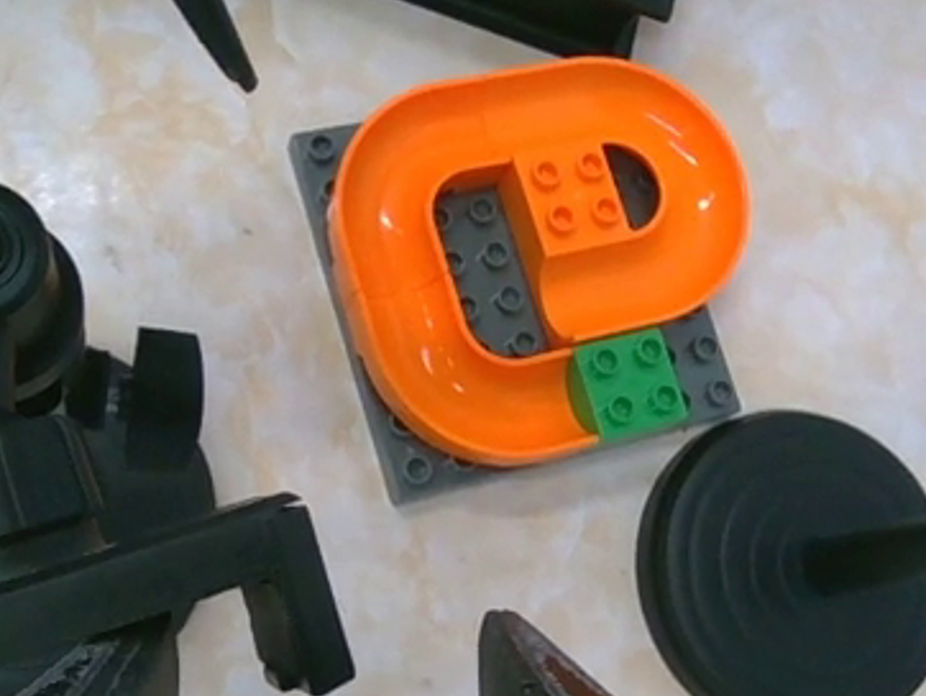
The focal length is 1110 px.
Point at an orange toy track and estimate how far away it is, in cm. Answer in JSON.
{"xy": [517, 126], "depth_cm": 36.8}
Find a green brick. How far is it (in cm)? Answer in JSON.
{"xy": [622, 382], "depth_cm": 35.4}
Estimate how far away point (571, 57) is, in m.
0.40
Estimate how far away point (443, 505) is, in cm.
36.5
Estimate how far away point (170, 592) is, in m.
0.13
